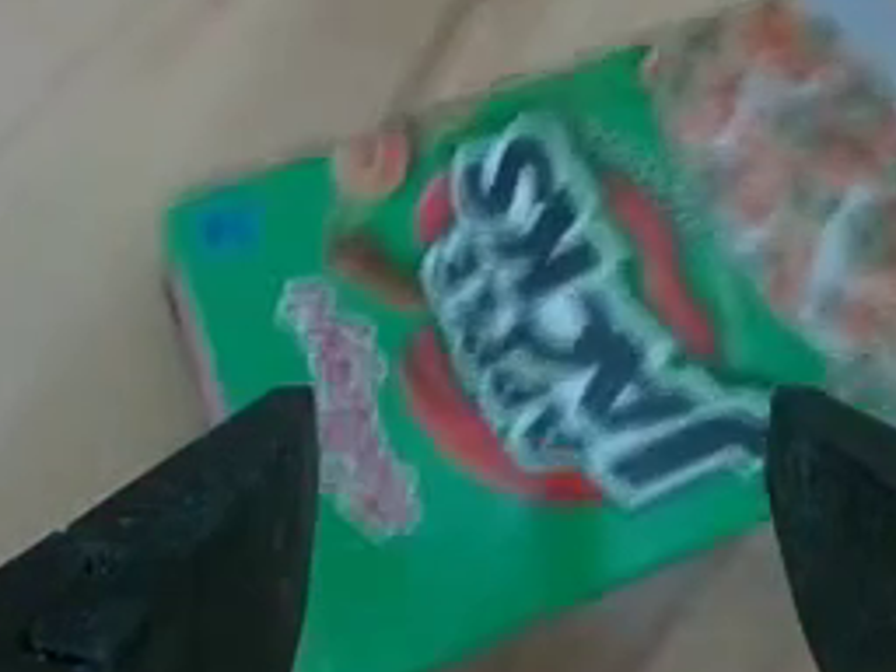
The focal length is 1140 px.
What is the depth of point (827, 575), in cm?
9.3
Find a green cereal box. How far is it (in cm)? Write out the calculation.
Location: (694, 225)
Opposite edges: (507, 86), (706, 549)
Span in the image = √((706 − 507)² + (549 − 86)²) = 504 px
Real span ≈ 7.1 cm
Depth = focal length × real span / span in the image = 1140 × 7.1 / 504 = 16.1 cm
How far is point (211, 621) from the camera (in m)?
0.073
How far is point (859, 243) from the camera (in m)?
0.165
